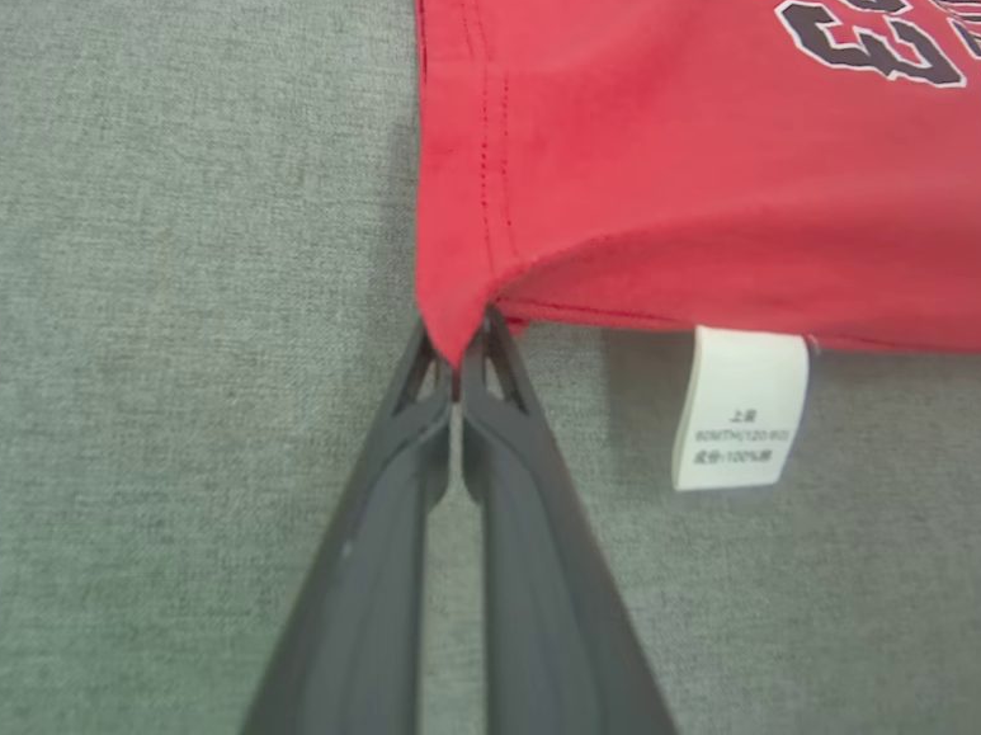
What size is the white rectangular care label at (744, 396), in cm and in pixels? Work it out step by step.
Actual span ≈ 3.2 cm
Edges: (727, 488), (756, 333)
Apparent span = √((756 - 727)² + (488 - 333)²) = 158 px
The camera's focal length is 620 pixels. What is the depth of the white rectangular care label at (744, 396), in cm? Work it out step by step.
Depth = focal length · actual span / apparent span = 620 · 3.2 / 158 = 12.6 cm
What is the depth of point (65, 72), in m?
0.146
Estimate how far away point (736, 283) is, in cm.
13.5
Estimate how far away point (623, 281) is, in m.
0.129
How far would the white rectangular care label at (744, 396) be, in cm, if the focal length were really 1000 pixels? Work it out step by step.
Depth = focal length · actual span / apparent span = 1000 · 3.2 / 158 = 20.3 cm
